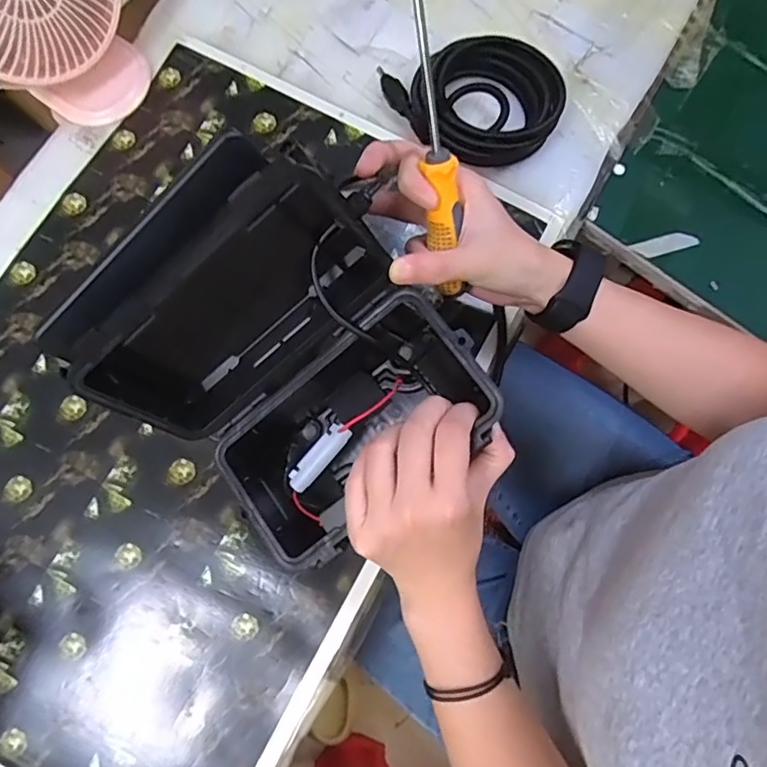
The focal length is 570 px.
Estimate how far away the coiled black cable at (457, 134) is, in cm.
48.2
